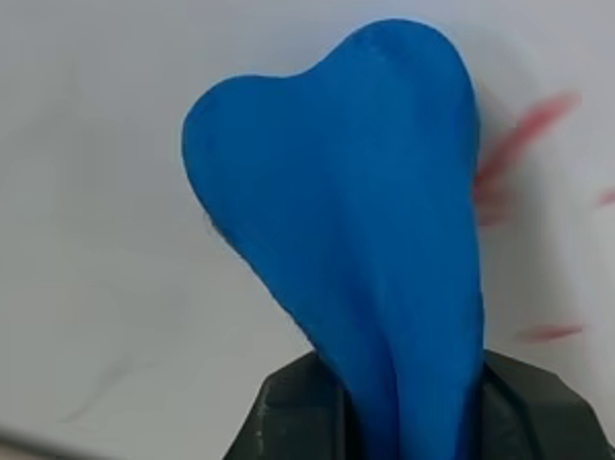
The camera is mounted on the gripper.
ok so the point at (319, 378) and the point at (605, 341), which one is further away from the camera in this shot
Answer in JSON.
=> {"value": "point at (605, 341)"}
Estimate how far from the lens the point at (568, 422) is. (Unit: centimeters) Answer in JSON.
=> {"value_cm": 7.4}
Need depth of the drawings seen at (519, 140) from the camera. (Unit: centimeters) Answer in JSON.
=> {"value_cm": 11.0}
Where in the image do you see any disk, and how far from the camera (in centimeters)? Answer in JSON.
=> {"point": null, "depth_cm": null}
